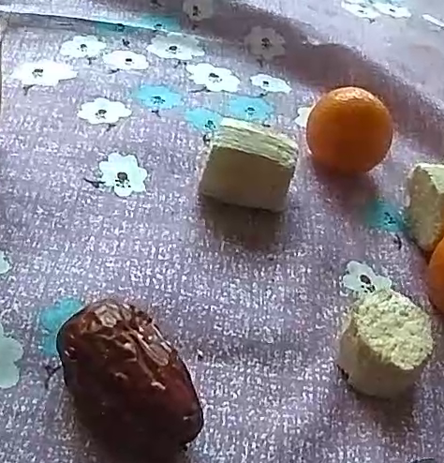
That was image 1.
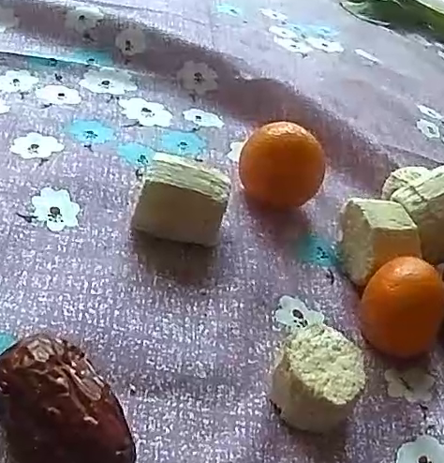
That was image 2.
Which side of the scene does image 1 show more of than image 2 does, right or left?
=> left
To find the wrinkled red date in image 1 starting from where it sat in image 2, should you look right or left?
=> right
